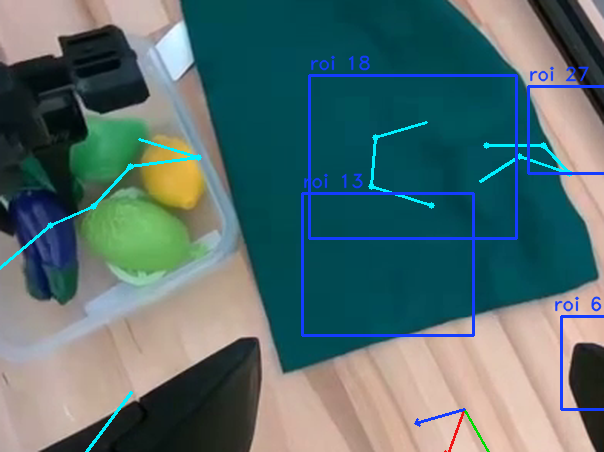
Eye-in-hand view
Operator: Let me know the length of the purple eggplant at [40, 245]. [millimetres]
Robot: around 72 millimetres
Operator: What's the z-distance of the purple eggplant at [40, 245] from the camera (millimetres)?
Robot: 300 millimetres, roughly.
